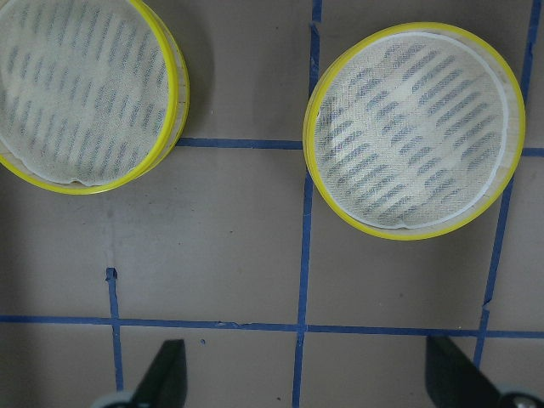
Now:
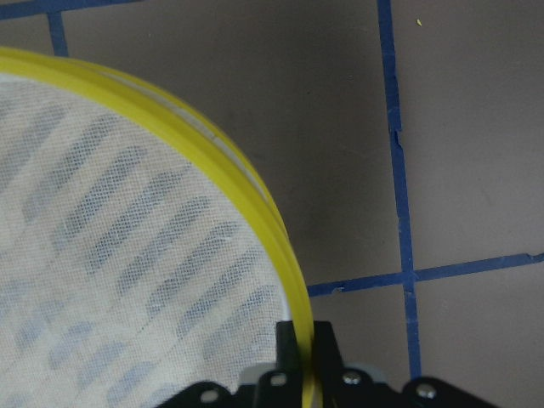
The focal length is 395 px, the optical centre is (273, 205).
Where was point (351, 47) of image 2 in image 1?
out of view
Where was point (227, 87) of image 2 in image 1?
out of view
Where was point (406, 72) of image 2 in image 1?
out of view
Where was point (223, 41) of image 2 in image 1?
out of view
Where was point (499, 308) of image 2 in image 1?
out of view
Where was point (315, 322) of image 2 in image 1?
on the gripper
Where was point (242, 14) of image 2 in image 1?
out of view
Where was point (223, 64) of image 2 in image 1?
out of view
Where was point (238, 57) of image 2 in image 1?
out of view
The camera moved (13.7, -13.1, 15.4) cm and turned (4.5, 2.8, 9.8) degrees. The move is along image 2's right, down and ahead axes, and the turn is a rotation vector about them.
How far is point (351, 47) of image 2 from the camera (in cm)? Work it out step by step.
In image 1: out of view, so can't triangulate
Depth by eye ≈ 29.0 cm
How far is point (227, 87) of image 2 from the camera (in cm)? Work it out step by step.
In image 1: out of view, so can't triangulate
Depth by eye ≈ 28.9 cm
